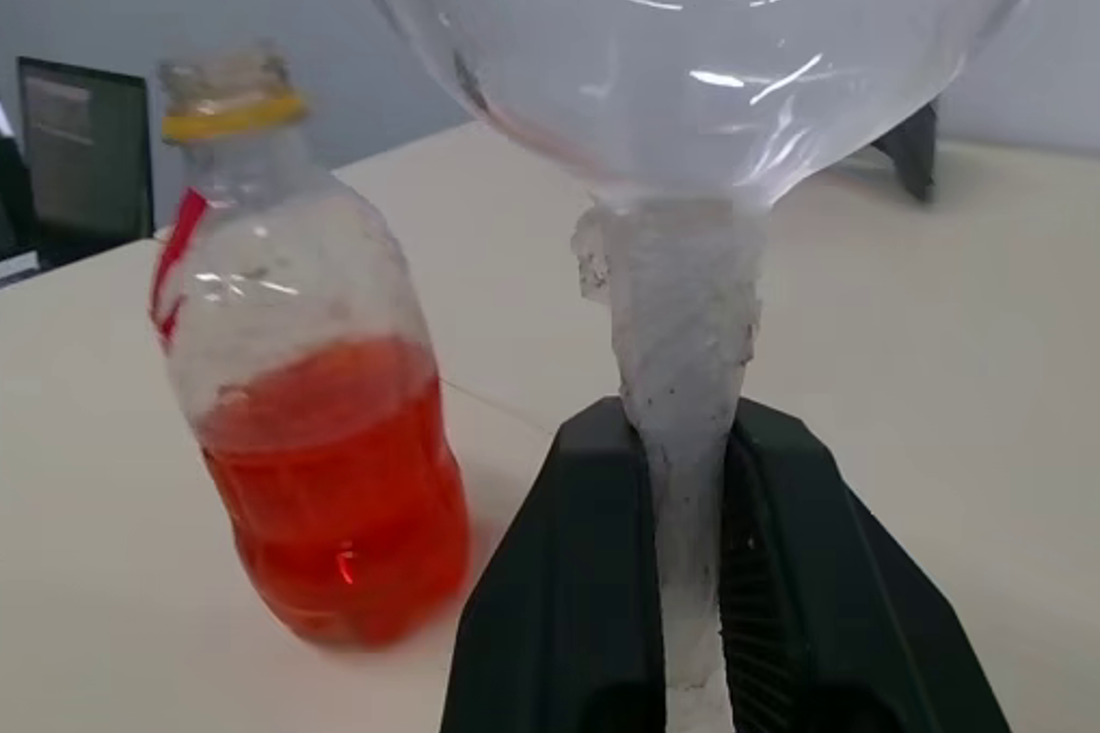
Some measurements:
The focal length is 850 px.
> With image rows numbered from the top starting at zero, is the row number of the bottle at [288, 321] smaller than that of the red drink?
yes
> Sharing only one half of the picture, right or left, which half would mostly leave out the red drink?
right
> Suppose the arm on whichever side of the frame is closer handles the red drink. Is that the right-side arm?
no
